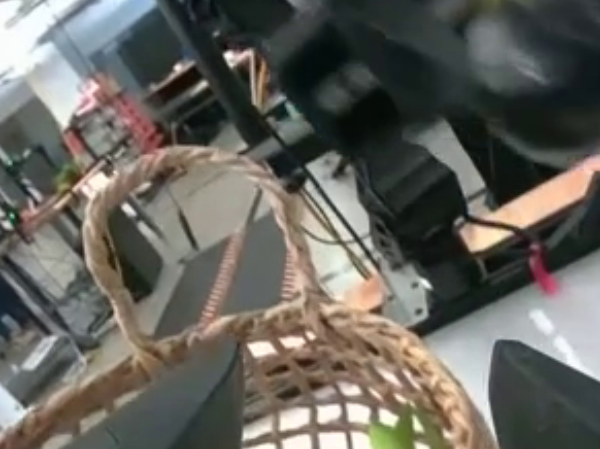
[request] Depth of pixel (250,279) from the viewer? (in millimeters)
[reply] 3360 millimetres
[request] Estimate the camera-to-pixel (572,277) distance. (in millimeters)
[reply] 582 millimetres
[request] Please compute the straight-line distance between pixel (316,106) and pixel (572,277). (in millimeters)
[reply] 385 millimetres
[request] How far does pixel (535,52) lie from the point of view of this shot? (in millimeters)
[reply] 184 millimetres
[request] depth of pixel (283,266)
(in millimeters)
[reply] 3240 millimetres
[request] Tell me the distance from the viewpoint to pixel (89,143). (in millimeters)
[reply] 4720 millimetres
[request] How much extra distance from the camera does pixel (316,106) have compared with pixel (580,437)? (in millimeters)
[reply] 214 millimetres
